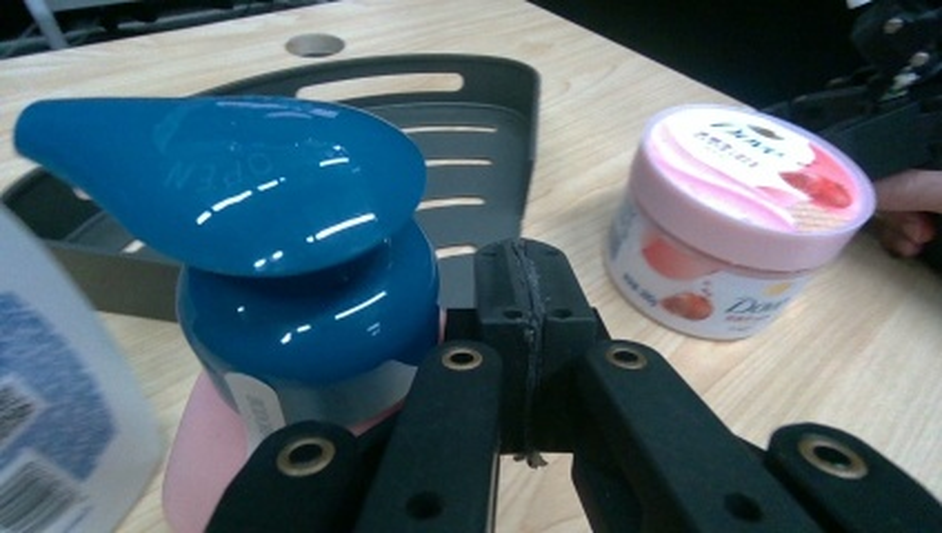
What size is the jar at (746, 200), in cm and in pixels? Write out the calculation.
True span ≈ 11.0 cm
Edges: (693, 334), (779, 120)
Span in pixels = √((779 - 693)² + (334 - 120)²) = 231 px
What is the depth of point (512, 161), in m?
0.31
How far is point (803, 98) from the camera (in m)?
0.30
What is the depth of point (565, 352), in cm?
8.1
